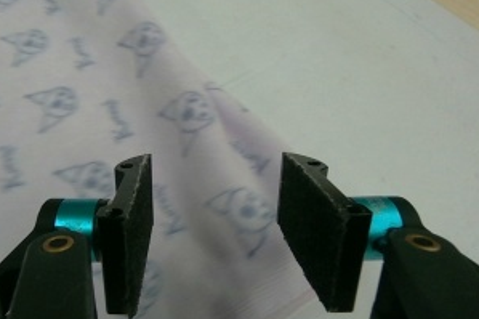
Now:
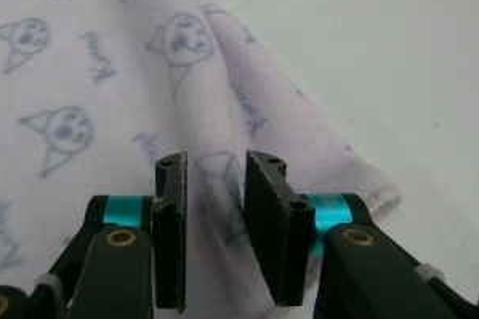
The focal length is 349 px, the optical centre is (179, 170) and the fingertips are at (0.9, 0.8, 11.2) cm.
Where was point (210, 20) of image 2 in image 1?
[211, 95]
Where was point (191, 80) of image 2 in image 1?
[199, 143]
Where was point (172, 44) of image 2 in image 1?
[182, 115]
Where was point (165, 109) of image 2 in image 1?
[177, 164]
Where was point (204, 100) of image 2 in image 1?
[210, 156]
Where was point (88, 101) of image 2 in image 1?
[109, 157]
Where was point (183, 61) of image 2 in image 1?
[192, 128]
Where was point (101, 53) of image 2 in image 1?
[120, 118]
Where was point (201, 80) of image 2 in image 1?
[206, 142]
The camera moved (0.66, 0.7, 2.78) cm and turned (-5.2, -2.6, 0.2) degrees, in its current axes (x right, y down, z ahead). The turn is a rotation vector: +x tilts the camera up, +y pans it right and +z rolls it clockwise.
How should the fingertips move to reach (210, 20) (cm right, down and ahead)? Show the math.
In image 1: (211, 95)
Lens distortion: small
With the camera's turn undone = (211, 95) rotated by (5.2, 2.6, -0.2) degrees = (228, 60)
Disparity in y = 60 − 20 = 40 px
Pixels from centre = 60 − 170 = -110 px
Depth = (focal length × move down − pixels from centre × move ahead) ÷ disparity = (349 × 0.7 − (-110) × 2.78) ÷ 40 = (244.3 − (-305.8)) ÷ 40 = 550.1 ÷ 40 = 13.8 cm
Right of the camera = (x − centre x) × depth ÷ focal length = (210 − 179) × 13.8 ÷ 349 = 1.2 cm
Down from the camera = (y − centre y) × depth ÷ focal length = (20 − 170) × 13.8 ÷ 349 = -5.9 cm
From the fingertips = (right, down, depth) − fingertips = (1.2, -5.9, 13.8) − (0.9, 0.8, 11.2) = (0.3, -6.7, 2.6) cm
Is that point where the fingertips would close? no
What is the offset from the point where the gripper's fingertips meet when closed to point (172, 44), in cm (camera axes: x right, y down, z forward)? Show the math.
In image 1: (182, 115)
Lens distortion: small
With the camera's turn undone = (182, 115) rotated by (5.2, 2.6, -0.2) degrees = (198, 82)
Disparity in y = 82 − 44 = 38 px
Pixels from centre = 82 − 170 = -88 px
Depth = (focal length × move down − pixels from centre × move ahead) ÷ disparity = (349 × 0.7 − (-88) × 2.78) ÷ 38 = (244.3 − (-244.64)) ÷ 38 = 488.94 ÷ 38 = 12.9 cm
Right of the camera = (x − centre x) × depth ÷ focal length = (172 − 179) × 12.9 ÷ 349 = -0.3 cm
Down from the camera = (y − centre y) × depth ÷ focal length = (44 − 170) × 12.9 ÷ 349 = -4.7 cm
From the fingertips = (right, down, depth) − fingertips = (-0.3, -4.7, 12.9) − (0.9, 0.8, 11.2) = (-1.2, -5.5, 1.7) cm
Is that point where the fingertips would close? no
